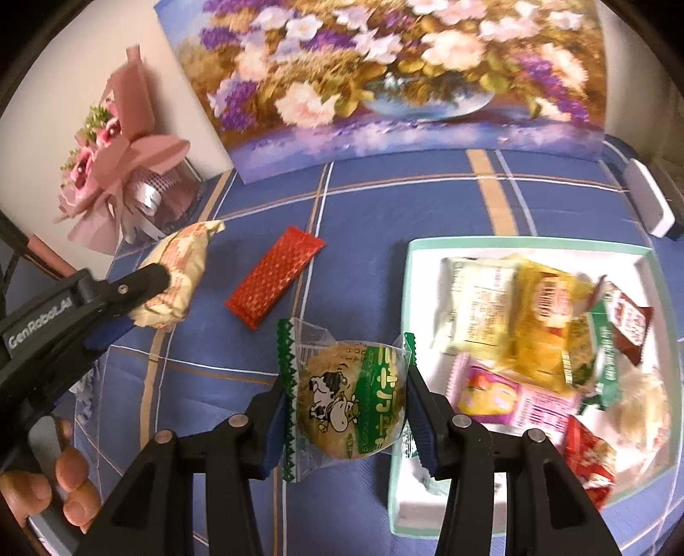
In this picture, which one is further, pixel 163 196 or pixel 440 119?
pixel 163 196

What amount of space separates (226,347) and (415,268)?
21.1 centimetres

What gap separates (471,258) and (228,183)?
0.436m

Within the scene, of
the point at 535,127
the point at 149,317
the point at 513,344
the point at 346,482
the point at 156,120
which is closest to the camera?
the point at 149,317

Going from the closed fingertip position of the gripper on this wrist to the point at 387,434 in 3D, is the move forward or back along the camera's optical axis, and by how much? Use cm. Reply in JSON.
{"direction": "back", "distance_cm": 3.8}

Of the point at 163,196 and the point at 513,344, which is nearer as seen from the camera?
the point at 513,344

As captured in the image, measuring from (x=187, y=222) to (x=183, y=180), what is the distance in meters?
0.083

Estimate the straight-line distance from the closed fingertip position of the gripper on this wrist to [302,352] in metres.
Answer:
0.037

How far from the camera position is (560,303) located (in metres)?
0.135

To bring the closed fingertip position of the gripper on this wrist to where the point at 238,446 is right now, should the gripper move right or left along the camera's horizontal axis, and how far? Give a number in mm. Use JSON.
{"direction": "left", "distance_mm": 33}

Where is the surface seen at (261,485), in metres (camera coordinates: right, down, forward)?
(-0.078, 0.169, 0.189)

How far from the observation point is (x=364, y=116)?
280 mm

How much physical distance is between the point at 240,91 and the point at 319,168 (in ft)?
0.566

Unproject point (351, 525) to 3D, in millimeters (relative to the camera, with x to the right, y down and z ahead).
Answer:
(4, 183, 155)

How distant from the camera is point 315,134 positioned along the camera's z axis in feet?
1.017

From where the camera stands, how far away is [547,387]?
133 millimetres

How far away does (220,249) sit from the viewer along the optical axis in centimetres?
33.7

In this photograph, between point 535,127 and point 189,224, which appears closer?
point 535,127

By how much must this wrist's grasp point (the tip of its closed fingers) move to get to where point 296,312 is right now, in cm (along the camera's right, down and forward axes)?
(-5.0, -2.5, 12.6)

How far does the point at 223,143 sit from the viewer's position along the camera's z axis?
32.6cm

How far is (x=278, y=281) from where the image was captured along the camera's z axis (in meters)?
0.266

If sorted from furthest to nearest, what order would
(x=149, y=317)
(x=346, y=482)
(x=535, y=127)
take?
1. (x=535, y=127)
2. (x=346, y=482)
3. (x=149, y=317)

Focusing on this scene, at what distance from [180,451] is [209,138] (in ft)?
1.713

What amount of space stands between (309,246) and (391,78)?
0.235m

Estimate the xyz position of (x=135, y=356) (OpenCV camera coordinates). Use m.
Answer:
(-0.335, 0.088, 0.311)

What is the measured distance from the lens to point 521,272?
0.179 metres

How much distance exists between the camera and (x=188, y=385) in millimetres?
258
